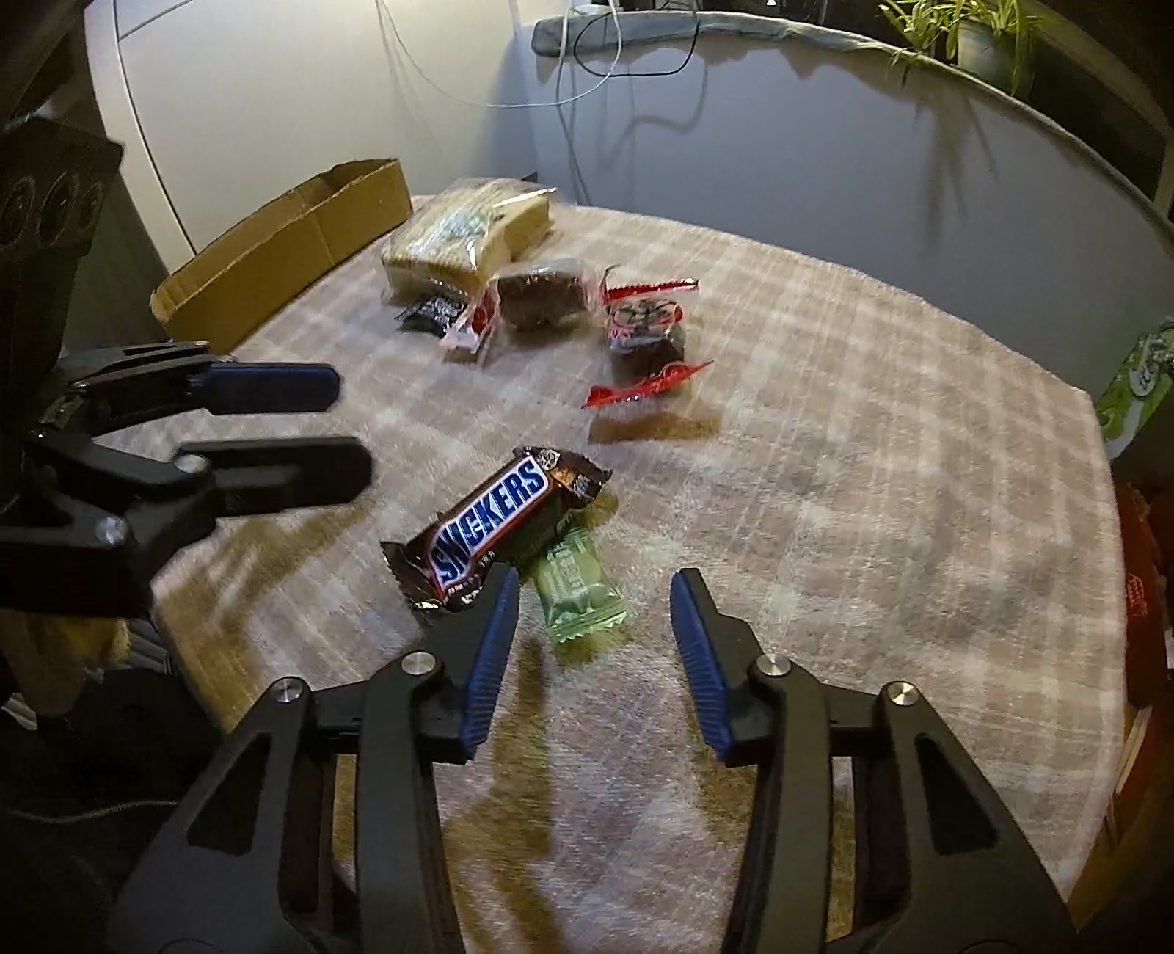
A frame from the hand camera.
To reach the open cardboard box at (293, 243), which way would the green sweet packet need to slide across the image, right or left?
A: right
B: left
B: left
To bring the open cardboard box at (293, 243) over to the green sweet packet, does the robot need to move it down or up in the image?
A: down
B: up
A: down
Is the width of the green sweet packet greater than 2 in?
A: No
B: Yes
A: No
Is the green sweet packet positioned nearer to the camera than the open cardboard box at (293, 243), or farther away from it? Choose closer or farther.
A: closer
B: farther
A: closer
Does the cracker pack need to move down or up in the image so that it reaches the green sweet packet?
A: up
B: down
B: down
